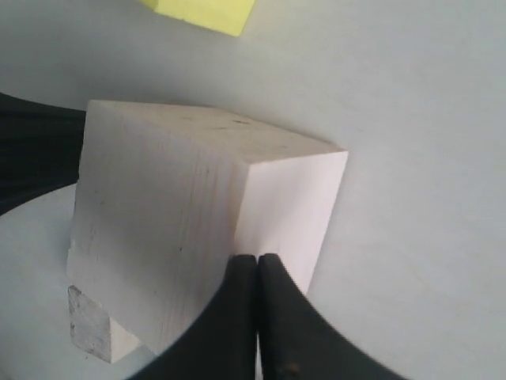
Reading the image line by line, starting at the top like a page of text, which of the bright yellow cube near (225,16) or the large pale wood cube near (185,188) comes later?
(a) the large pale wood cube (b) the bright yellow cube

a

Moving the large pale wood cube near (185,188) and the bright yellow cube near (225,16) only sideways so that one eclipses the other as seen from the camera, which does the eclipsing, the bright yellow cube near (225,16) or the large pale wood cube near (185,188)?
(a) the large pale wood cube (b) the bright yellow cube

a

